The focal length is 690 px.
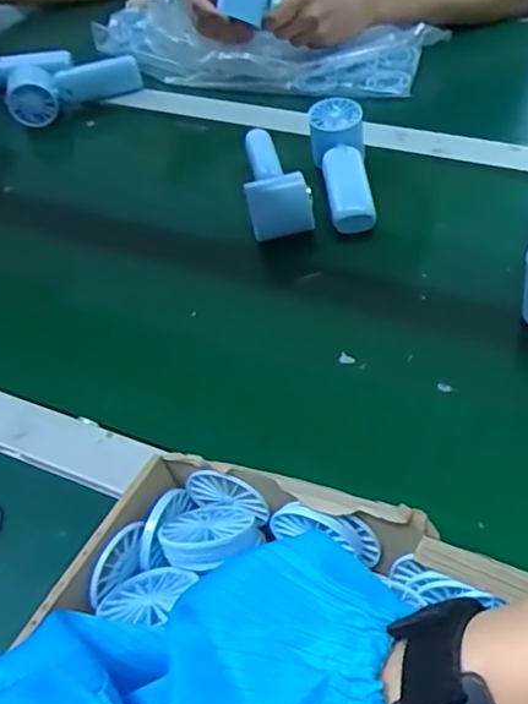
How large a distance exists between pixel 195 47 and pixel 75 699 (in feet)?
2.71

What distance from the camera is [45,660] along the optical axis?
10.35 inches

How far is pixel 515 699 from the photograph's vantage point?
19.8cm

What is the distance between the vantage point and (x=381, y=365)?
0.52m

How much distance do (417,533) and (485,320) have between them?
246mm

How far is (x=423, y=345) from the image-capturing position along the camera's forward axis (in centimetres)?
51.8

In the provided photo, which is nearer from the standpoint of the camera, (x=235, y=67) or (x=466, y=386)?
(x=466, y=386)

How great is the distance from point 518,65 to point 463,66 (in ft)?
0.32

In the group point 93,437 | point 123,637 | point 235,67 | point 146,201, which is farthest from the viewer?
point 146,201

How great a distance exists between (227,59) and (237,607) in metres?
0.74

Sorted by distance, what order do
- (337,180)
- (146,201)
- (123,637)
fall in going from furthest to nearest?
1. (146,201)
2. (337,180)
3. (123,637)

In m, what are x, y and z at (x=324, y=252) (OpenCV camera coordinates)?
(0.061, -0.096, 0.665)

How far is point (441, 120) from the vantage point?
0.95 m

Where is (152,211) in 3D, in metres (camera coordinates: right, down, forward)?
(-0.211, -0.281, 1.427)

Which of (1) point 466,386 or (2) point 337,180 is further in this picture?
(2) point 337,180

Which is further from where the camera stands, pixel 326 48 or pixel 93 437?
pixel 326 48

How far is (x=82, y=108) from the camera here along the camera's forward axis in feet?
2.90

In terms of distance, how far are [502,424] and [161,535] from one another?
0.28 metres

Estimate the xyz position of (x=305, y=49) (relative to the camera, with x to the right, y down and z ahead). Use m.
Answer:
(0.057, -0.380, 0.871)

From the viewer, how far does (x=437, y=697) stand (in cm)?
20.7

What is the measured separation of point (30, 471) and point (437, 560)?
0.929 ft

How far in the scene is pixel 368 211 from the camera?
2.019 ft

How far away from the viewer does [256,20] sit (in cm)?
81.7
